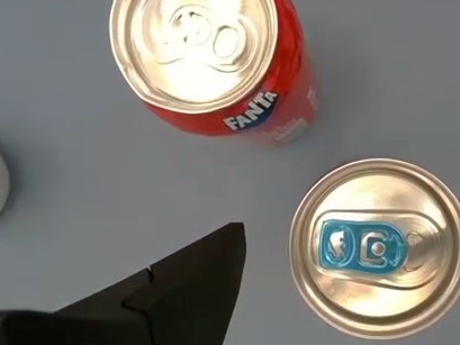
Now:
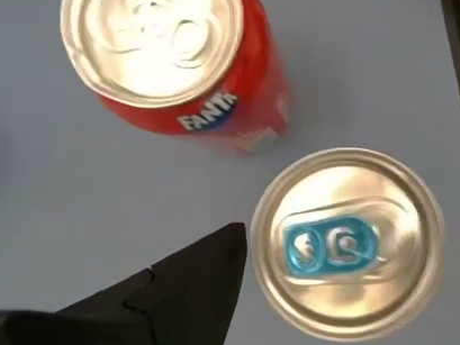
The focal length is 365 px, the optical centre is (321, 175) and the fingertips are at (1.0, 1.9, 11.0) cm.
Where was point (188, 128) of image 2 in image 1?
[233, 128]
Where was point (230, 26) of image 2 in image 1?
[265, 28]
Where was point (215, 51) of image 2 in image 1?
[254, 53]
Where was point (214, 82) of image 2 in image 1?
[256, 84]
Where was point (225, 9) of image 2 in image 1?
[259, 10]
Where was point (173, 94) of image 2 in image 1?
[218, 98]
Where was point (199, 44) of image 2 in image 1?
[238, 48]
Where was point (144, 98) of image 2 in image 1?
[191, 104]
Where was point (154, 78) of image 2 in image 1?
[202, 85]
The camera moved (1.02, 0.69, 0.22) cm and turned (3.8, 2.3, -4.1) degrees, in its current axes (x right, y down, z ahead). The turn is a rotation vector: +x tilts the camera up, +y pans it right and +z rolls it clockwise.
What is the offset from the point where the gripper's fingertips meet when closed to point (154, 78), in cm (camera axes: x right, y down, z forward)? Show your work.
Match in image 1: (202, 85)
Lens distortion: small
Without the rotation = (202, 85) rotated by (-3.8, -2.3, 4.1) degrees = (193, 101)
Shift in x = 193 - 154 = 39 px
Pixels from centre = 193 - 321 = -128 px
Depth = (focal length * move right - pixels from centre * move ahead) / shift = (365 * 1.02 - (-128) * 0.22) / 39 = (372.3 - (-28.16)) / 39 = 400.46 / 39 = 10.3 cm
Right of the camera = (x - centre x) * depth / focal length = (154 - 321) * 10.3 / 365 = -4.7 cm
Down from the camera = (y - centre y) * depth / focal length = (78 - 175) * 10.3 / 365 = -2.7 cm
Offset = (right, down, depth) - fingertips = (-4.7, -2.7, 10.3) - (1.0, 1.9, 11.0) = (-5.7, -4.6, -0.7) cm
Is that point where the fingertips would close? no
